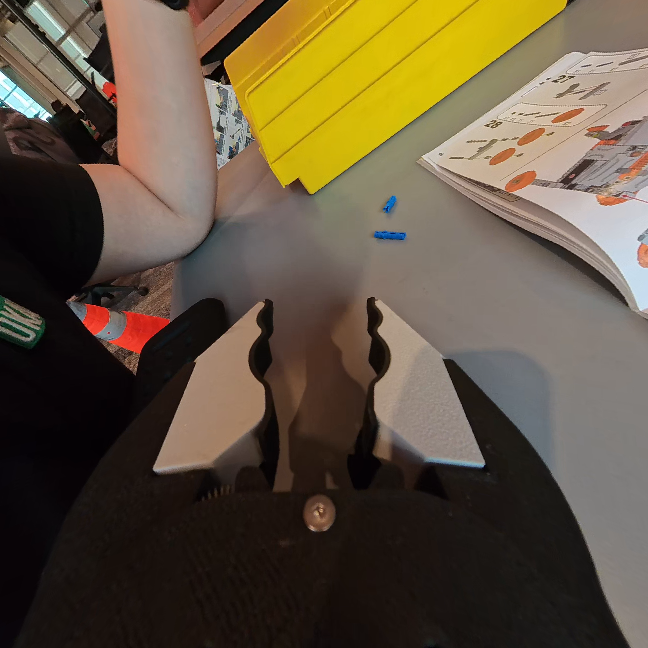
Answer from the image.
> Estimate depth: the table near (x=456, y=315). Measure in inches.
The table near (x=456, y=315) sits about 6.0 in away.
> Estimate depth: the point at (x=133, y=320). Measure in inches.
The point at (x=133, y=320) sits about 41.0 in away.
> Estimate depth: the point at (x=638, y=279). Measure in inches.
The point at (x=638, y=279) sits about 4.4 in away.
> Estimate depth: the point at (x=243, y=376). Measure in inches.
The point at (x=243, y=376) sits about 3.4 in away.
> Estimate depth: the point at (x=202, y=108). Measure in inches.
The point at (x=202, y=108) sits about 10.5 in away.
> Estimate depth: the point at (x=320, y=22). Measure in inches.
The point at (x=320, y=22) sits about 12.9 in away.
